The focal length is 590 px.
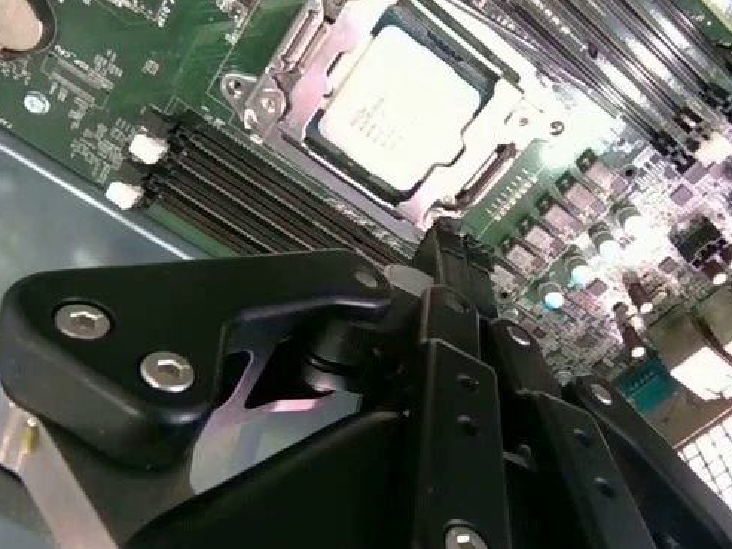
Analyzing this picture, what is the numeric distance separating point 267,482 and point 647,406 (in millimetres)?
222

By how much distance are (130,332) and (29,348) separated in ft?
0.037

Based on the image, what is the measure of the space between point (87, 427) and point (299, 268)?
4.6 centimetres

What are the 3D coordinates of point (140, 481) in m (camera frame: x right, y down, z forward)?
(-0.027, 0.025, 0.071)

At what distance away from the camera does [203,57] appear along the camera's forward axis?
199 millimetres

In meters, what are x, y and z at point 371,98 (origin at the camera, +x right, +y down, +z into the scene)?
(0.002, -0.056, 0.192)

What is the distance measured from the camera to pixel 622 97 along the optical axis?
191 mm

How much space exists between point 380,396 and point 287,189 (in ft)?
0.418

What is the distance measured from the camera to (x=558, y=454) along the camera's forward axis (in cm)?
8.3

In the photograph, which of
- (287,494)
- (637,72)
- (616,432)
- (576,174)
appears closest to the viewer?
(287,494)

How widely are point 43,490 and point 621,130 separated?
0.193 m

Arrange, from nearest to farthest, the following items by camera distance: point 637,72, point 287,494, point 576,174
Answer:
1. point 287,494
2. point 637,72
3. point 576,174

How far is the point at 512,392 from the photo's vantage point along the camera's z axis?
0.338 ft

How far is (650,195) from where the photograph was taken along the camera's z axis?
0.209 m

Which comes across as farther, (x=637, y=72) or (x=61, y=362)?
(x=637, y=72)

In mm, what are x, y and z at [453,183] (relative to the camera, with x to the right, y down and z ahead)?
(30, -31, 206)

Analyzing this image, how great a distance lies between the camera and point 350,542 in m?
0.065

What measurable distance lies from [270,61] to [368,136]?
0.129 feet

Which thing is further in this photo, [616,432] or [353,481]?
[616,432]

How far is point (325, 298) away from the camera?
4.04 inches

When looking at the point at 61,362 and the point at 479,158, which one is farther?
the point at 479,158

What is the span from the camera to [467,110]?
0.192 meters

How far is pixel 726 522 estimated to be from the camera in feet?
0.283
